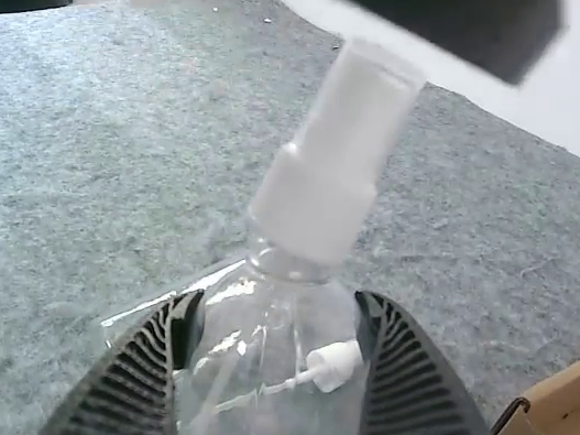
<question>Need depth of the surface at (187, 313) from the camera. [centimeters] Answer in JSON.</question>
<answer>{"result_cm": 11.7}</answer>
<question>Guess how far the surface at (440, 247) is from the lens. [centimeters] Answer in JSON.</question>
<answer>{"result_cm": 32.1}</answer>
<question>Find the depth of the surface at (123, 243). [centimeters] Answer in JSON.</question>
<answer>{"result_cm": 29.3}</answer>
